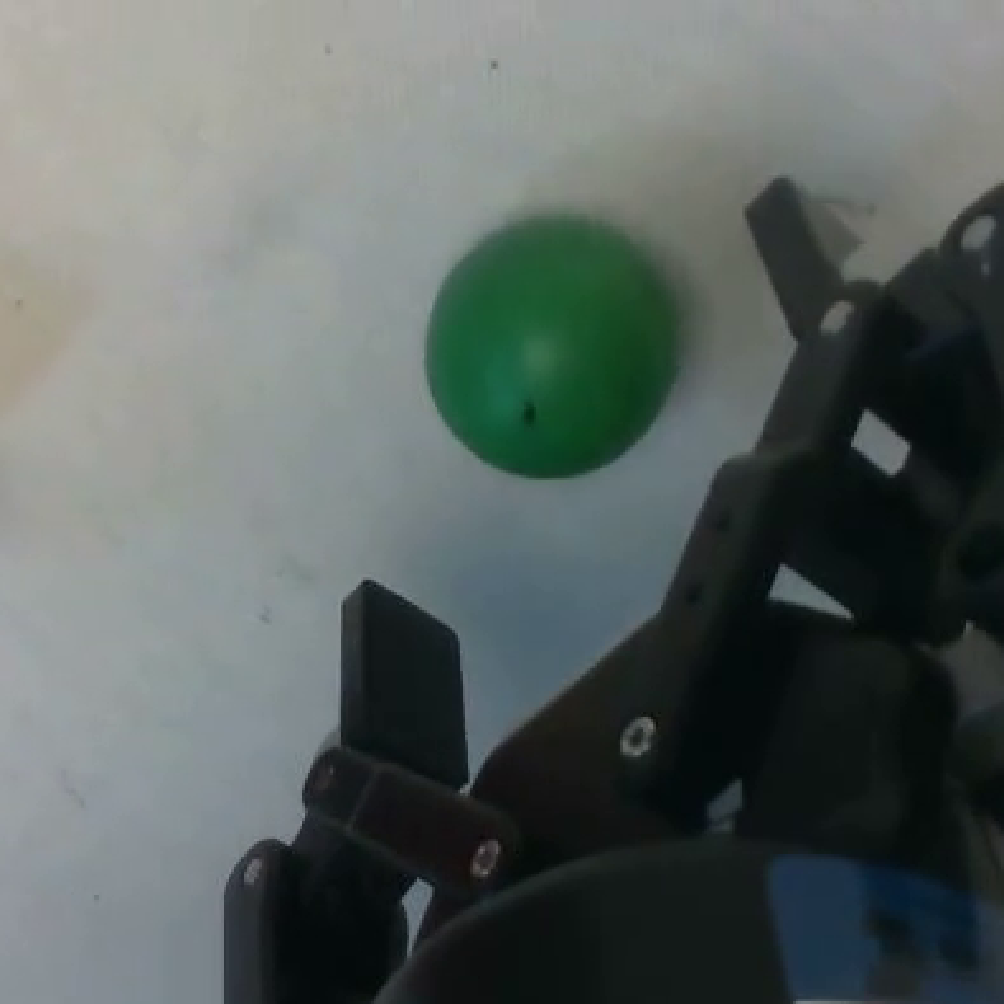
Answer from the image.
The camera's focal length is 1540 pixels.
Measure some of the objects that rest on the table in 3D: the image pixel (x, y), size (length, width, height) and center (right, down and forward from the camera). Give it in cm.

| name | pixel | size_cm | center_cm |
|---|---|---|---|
| green ball | [552, 349] | [4.0, 3.5, 4.2] | [0.8, -3.1, 27.0] |

